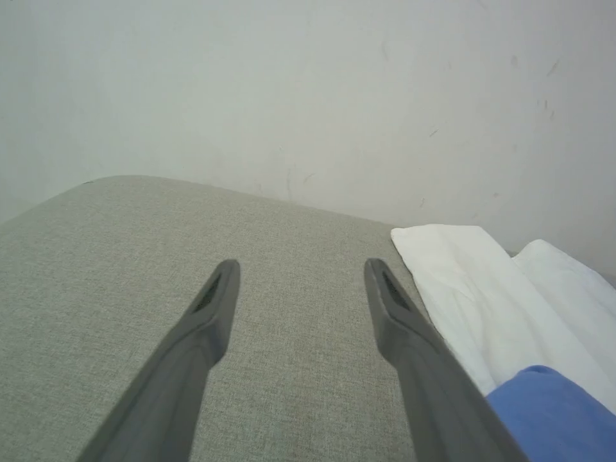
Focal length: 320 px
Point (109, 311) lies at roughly 254 mm from the camera.
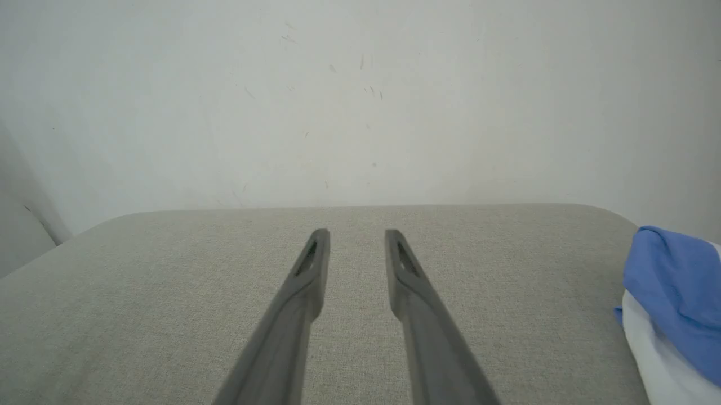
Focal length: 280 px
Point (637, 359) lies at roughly 214 mm from the camera.
